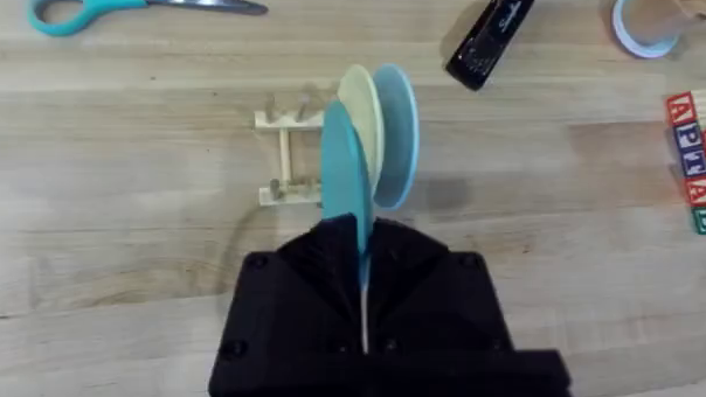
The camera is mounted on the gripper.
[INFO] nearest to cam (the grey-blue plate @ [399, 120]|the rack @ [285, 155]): the grey-blue plate
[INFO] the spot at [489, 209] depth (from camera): 41.2 cm
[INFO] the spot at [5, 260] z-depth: 33.9 cm
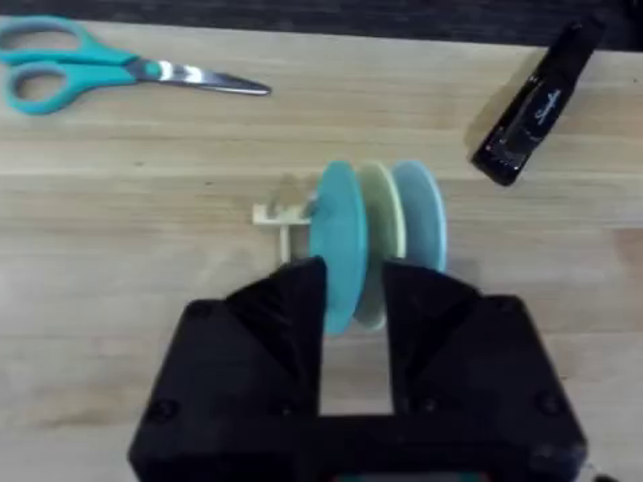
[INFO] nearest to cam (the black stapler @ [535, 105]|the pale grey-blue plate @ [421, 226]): the pale grey-blue plate
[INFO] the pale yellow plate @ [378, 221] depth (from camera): 30.4 cm
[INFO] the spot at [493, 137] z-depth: 41.2 cm
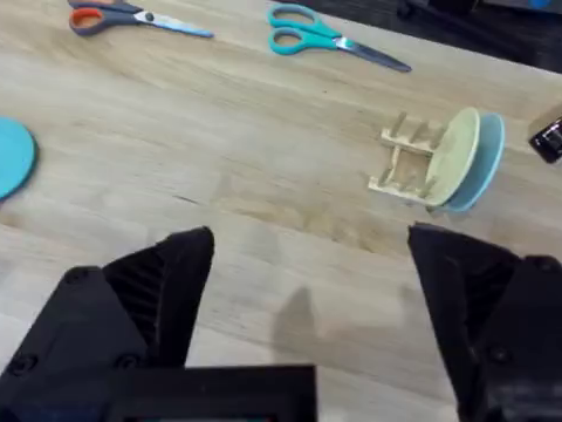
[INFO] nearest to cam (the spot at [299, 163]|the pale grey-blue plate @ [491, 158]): the pale grey-blue plate @ [491, 158]
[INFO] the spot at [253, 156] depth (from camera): 54.1 cm
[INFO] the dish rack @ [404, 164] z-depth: 53.0 cm
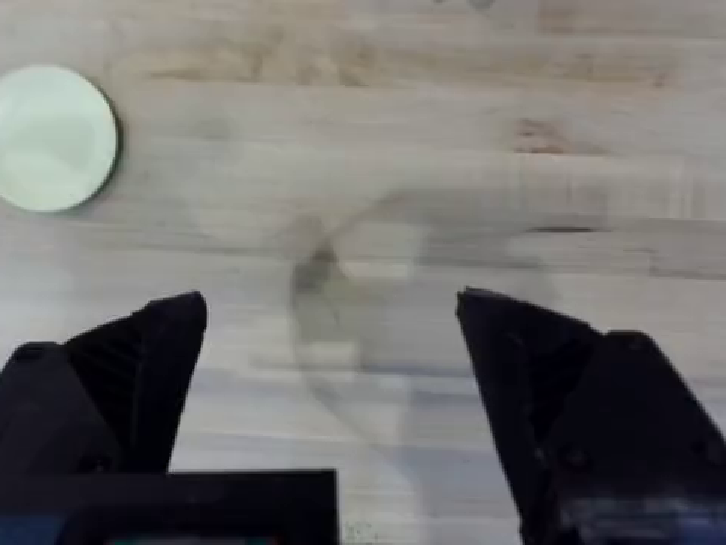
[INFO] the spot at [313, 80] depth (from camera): 42.2 cm
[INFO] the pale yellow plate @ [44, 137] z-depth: 41.7 cm
